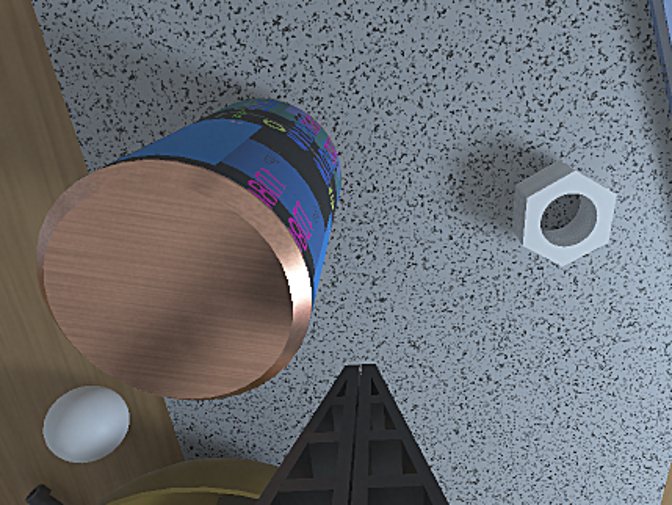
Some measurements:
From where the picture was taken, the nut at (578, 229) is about 221 mm away.
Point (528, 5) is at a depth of 198 mm.
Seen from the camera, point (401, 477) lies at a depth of 101 mm.
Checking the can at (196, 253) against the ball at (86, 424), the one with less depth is the can.
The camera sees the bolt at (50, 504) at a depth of 324 mm.
